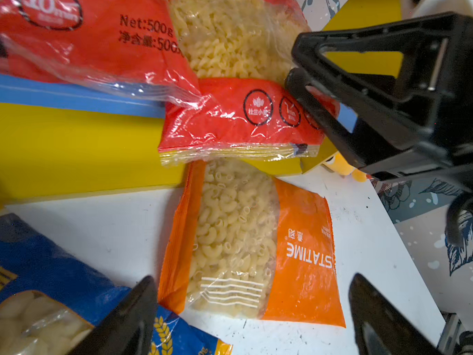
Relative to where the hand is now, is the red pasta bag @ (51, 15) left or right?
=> I'd say left.
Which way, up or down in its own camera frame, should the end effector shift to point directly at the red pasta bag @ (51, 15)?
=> Shift up.
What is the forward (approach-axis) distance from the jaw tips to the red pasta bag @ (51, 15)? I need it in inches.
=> Roughly 2.1 inches.
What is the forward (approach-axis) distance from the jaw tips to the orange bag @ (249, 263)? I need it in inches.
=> Approximately 4.7 inches.
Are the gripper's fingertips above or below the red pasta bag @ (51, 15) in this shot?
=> In the shot, the gripper's fingertips are below the red pasta bag @ (51, 15).
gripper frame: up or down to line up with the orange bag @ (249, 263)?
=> Go down.
